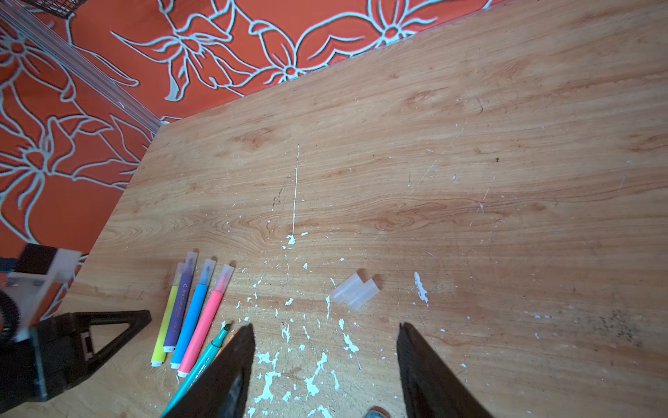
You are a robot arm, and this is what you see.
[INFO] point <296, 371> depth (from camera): 25.0 centimetres
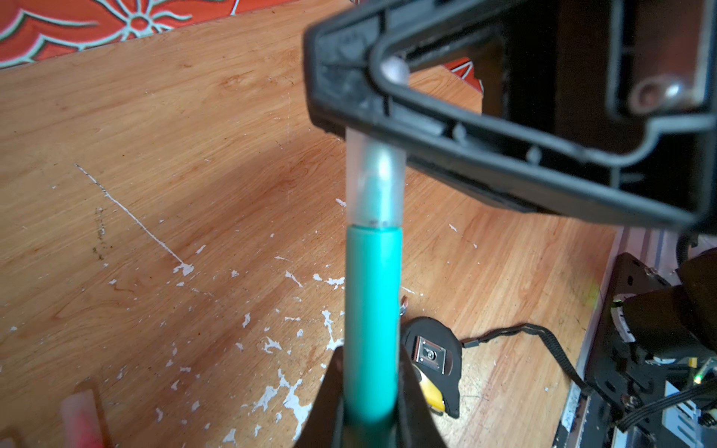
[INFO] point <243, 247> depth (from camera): 26.3 centimetres
